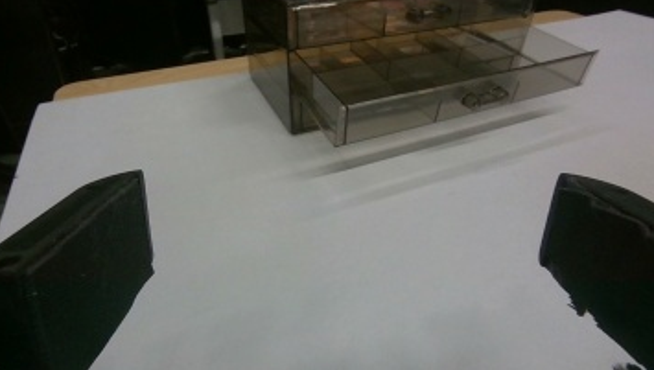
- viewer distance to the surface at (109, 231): 0.071 metres.
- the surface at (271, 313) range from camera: 0.202 metres.
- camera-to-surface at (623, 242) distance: 0.071 metres.
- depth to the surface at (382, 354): 0.187 metres.
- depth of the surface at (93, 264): 0.067 metres.
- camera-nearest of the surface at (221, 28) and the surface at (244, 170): The surface at (244, 170).
